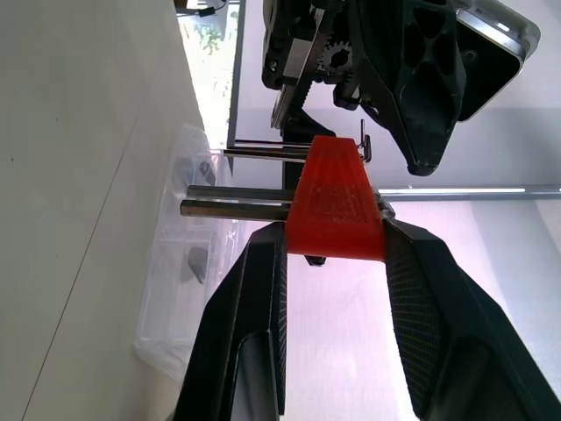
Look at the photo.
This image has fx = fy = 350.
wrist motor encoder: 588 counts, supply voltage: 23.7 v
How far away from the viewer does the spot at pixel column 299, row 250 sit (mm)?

100 millimetres

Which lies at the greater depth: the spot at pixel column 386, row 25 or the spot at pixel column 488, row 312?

the spot at pixel column 386, row 25

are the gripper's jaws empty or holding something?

holding something

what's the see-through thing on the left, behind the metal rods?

a clear plastic box

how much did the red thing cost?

i can't tell its price from a photo.

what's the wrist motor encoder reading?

588 counts

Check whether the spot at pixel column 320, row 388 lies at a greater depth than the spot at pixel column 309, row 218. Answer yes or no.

yes

